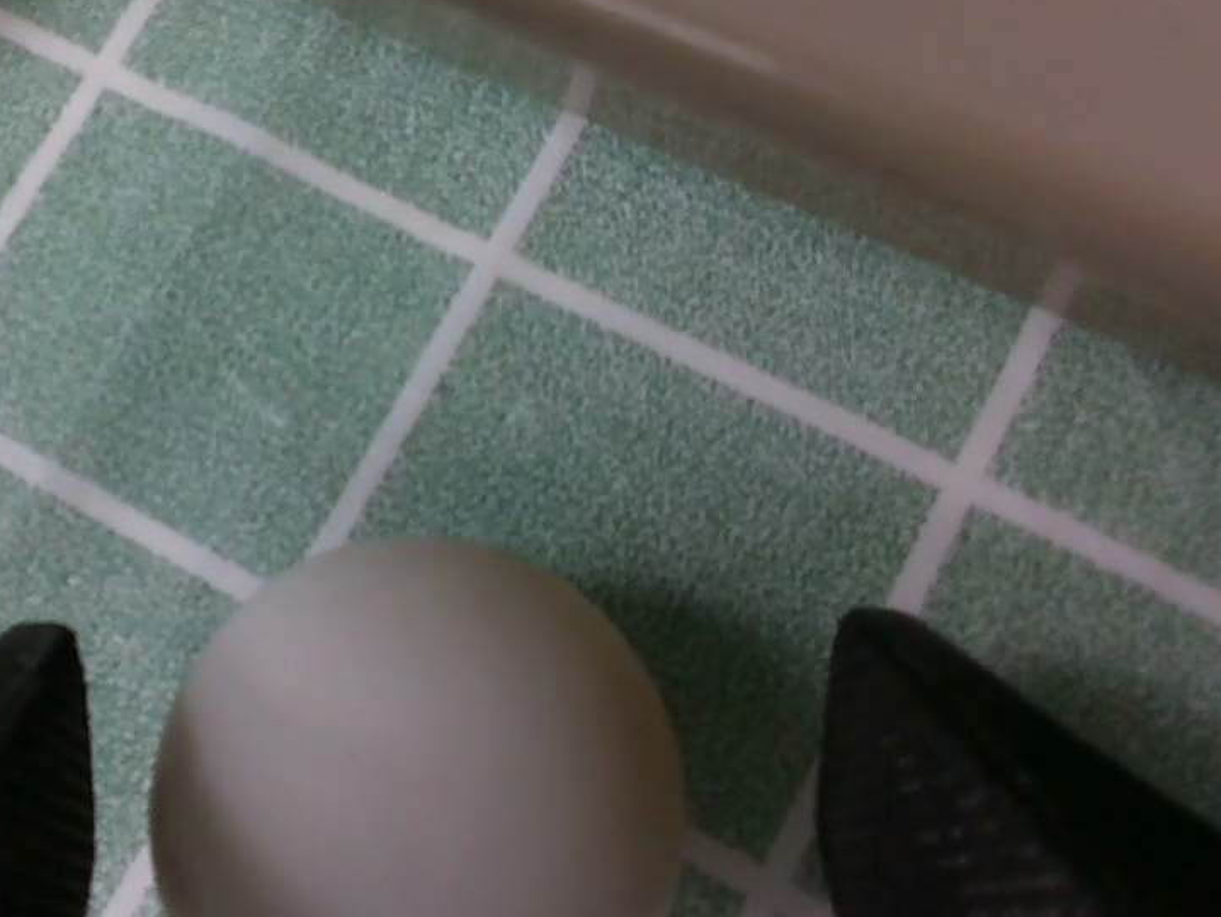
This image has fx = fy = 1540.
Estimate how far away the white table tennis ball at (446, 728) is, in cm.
11.3
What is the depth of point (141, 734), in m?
0.143
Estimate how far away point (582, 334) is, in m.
0.149
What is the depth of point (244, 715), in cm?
10.9
